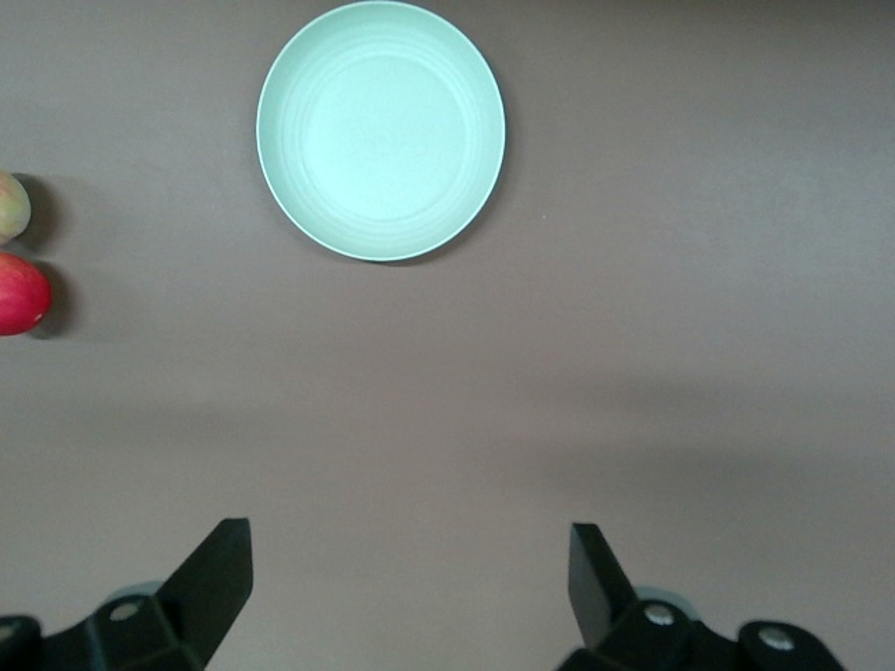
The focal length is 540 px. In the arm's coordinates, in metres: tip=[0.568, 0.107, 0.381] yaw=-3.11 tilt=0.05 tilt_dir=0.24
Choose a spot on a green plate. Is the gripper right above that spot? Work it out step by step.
Green plate: pixel (382, 129)
Where the gripper would land: (453, 350)
Error right in the picture ~ -0.065 m
Error up in the picture ~ 0.211 m
Picture right, in the arm's axes = (cos(yaw), sin(yaw)) = (cos(-3.11), sin(-3.11)) = (-1.000, -0.032)
Picture up, in the arm's axes = (-sin(yaw), cos(yaw)) = (0.032, -1.000)
Move = error right * picture right + error up * picture up = -0.065 * (-1.000, -0.032) + 0.211 * (0.032, -1.000) = (0.072, -0.209) m
Target = tip + move = (0.568, 0.107) + (0.072, -0.209) = (0.640, -0.102) m
Length of the move = sqrt(0.072**2 + (-0.209)**2) = 0.221 m
Lined up (within 0.02 m)? 0.221 >= 0.02, so no
